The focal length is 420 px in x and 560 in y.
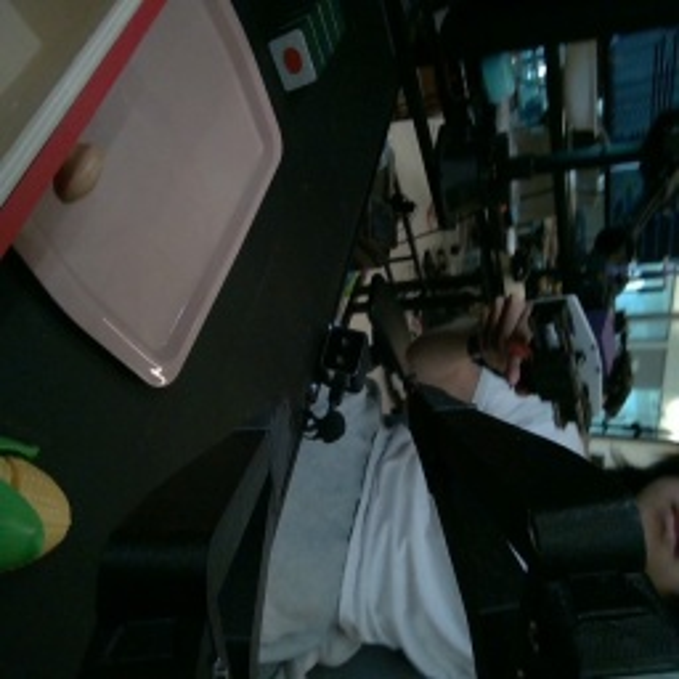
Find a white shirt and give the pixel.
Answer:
(399,534)

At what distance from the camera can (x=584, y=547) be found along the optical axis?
7.1 cm

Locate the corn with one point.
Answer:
[30,502]

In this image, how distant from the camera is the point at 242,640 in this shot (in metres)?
0.099

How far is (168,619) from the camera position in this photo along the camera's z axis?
2.73 inches

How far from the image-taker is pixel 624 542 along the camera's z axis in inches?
2.81

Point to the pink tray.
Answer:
(189, 253)

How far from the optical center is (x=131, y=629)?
0.069m
